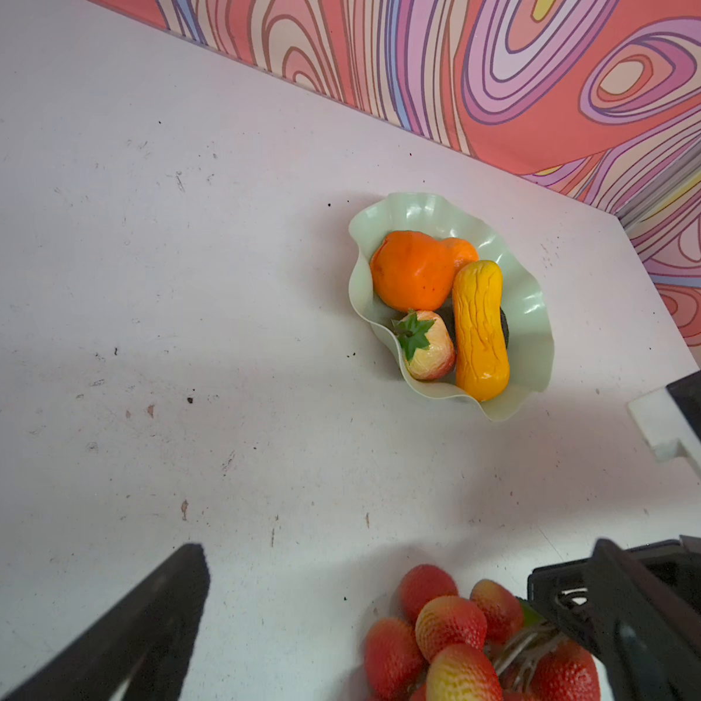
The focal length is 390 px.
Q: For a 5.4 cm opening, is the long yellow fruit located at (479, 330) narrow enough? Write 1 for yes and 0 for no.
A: 1
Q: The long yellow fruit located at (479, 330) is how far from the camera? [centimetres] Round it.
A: 34 cm.
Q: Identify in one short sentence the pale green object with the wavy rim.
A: It is a bowl with a scalloped edge.
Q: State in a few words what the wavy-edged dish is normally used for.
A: Holding or serving food
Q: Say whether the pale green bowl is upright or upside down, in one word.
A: Upright
